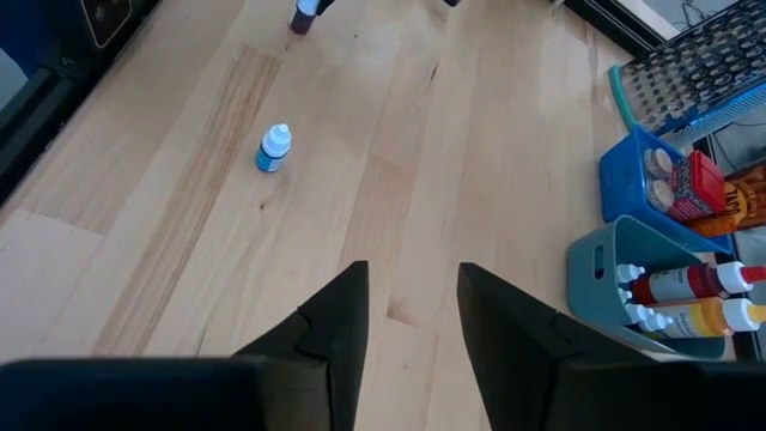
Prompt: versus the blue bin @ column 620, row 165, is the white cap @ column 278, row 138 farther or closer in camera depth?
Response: Closer.

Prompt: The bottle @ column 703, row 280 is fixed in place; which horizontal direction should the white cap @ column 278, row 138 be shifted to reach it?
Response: Right.

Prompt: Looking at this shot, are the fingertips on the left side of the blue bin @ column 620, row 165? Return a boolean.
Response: True

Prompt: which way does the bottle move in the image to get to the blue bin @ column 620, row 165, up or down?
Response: Up.

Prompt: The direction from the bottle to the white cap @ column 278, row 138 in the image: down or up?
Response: Up.

